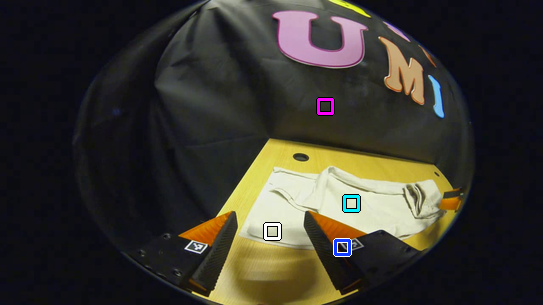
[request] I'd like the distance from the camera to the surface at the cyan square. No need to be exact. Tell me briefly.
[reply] About 0.24 m from the camera.
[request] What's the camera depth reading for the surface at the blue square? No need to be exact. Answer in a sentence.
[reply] I'd estimate 0.06 m.
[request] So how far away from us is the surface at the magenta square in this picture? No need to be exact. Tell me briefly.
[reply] Depth: 0.46 m.
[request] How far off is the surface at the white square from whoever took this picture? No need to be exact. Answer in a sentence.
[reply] The depth is 0.18 m.
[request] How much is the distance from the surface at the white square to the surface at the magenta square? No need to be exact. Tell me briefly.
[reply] Roughly 0.49 m.
